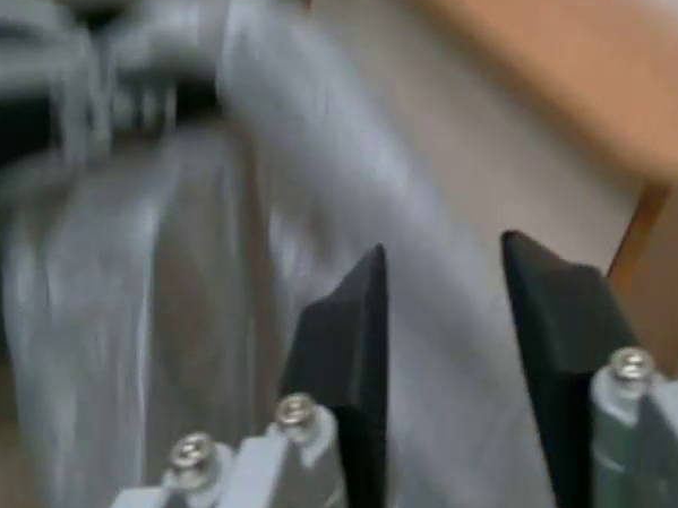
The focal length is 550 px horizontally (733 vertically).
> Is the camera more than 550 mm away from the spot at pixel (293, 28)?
No
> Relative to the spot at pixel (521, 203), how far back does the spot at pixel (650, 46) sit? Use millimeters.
67 mm
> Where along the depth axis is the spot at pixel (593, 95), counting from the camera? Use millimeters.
341 mm
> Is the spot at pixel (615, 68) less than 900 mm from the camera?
Yes
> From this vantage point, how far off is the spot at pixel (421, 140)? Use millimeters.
458 mm
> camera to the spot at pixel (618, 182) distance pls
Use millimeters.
325 mm
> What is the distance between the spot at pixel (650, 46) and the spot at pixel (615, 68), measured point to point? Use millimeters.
102 mm
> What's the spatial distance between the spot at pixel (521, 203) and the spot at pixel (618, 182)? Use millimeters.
78 mm
